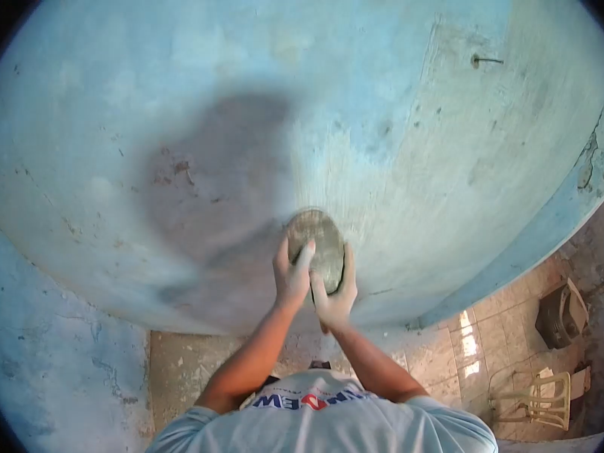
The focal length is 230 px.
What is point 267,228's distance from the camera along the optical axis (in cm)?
49.0

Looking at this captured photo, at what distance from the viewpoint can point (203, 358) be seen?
1274 millimetres

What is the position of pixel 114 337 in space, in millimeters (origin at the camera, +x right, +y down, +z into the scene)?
(-1157, 653, 939)

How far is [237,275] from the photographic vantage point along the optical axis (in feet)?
2.202

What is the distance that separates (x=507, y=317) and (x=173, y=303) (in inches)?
91.31

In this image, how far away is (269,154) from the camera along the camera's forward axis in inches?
13.38

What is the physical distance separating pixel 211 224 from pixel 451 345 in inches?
66.51

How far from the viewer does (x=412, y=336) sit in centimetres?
133.2

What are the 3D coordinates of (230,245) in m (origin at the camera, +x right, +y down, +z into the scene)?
(-0.174, 0.046, 0.543)

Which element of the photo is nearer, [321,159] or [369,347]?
[321,159]

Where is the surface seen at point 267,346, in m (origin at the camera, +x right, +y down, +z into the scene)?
(-0.064, 0.213, 0.371)

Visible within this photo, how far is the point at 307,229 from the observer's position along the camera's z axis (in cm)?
43.1

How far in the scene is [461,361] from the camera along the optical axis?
3.762 feet

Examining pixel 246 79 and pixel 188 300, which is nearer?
pixel 246 79

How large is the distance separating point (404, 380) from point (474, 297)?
0.813 meters

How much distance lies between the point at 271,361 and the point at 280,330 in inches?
2.51

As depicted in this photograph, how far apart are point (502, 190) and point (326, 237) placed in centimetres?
47.1

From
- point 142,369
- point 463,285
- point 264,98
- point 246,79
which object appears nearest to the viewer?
point 246,79

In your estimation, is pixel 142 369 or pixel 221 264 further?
pixel 142 369

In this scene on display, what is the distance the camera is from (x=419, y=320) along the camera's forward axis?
1346mm

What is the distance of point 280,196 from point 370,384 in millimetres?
407

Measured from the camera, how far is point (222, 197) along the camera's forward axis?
40.0cm

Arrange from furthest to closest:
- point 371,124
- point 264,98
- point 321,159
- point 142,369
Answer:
1. point 142,369
2. point 321,159
3. point 371,124
4. point 264,98
